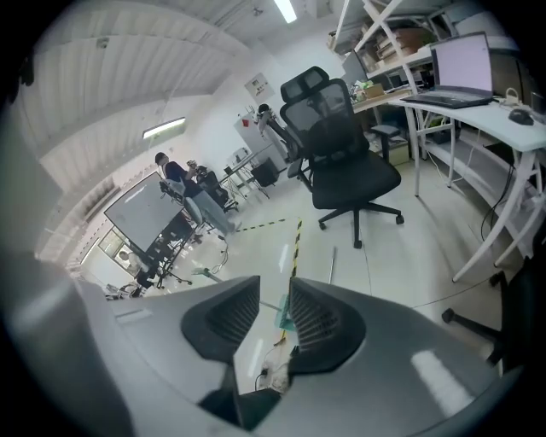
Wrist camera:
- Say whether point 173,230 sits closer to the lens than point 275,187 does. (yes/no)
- no
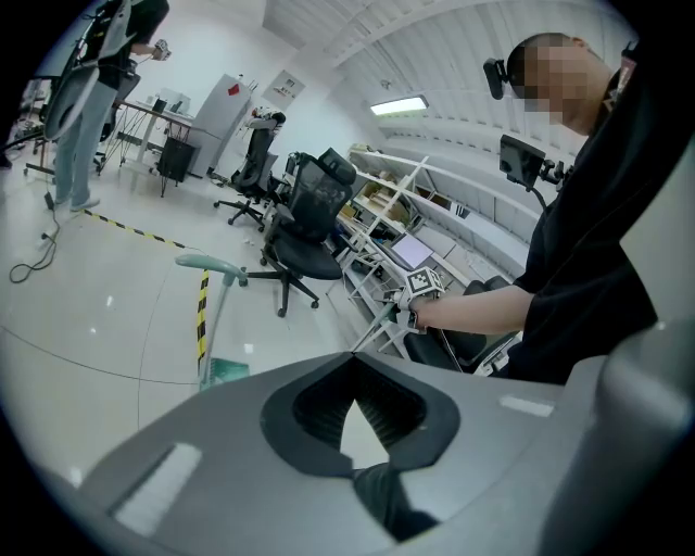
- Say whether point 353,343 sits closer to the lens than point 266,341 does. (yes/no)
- no
